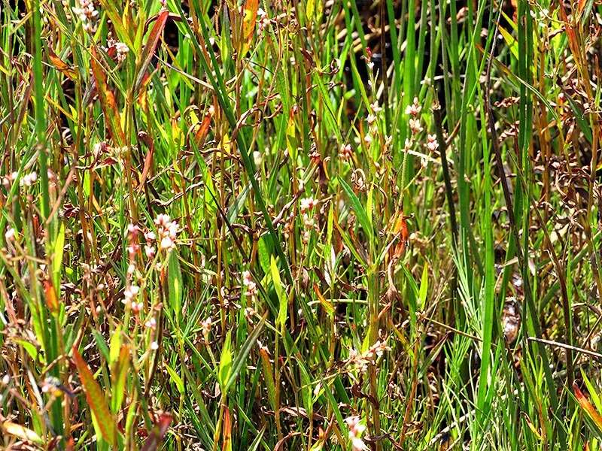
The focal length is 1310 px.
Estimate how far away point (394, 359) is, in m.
0.90
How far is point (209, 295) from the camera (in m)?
0.90
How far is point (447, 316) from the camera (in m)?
1.00
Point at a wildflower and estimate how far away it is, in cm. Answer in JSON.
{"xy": [165, 232], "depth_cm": 68.1}
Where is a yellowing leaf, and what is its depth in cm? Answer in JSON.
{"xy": [279, 292], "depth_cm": 76.9}
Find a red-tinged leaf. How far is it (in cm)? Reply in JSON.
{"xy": [95, 400], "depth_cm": 62.3}
